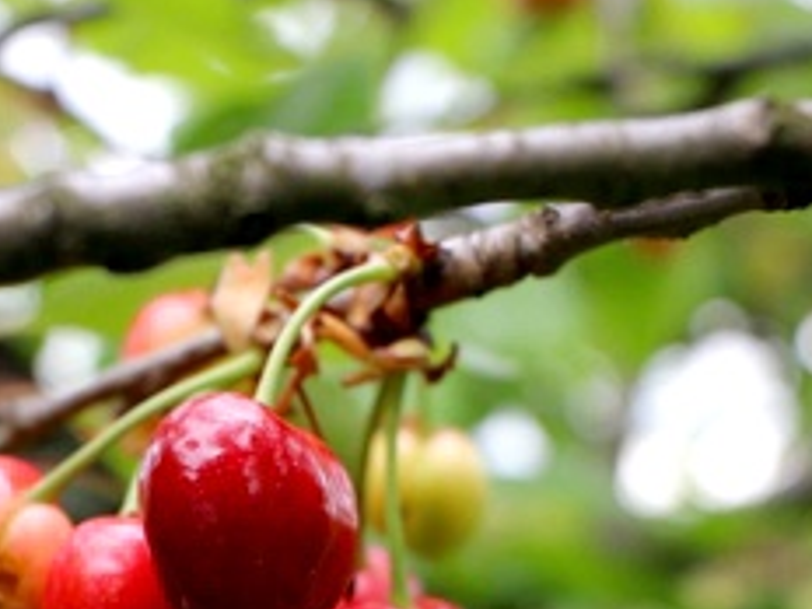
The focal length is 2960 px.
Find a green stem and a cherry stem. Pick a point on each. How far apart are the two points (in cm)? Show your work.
Green stem: pixel (390, 484), depth ≈ 26.8 cm
Cherry stem: pixel (138, 418), depth ≈ 25.7 cm
Offset in the image plane ≈ 2.3 cm
Depth offset = 26.8 − 25.7 = 1.1 cm
Total distance = √(offset in the image plane² + depth offset²) = √(2.3² + 1.1²) = 2.5 cm
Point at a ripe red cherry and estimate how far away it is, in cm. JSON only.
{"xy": [246, 519], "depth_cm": 23.2}
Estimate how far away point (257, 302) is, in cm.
26.7
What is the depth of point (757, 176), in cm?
23.0
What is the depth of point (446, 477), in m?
0.31
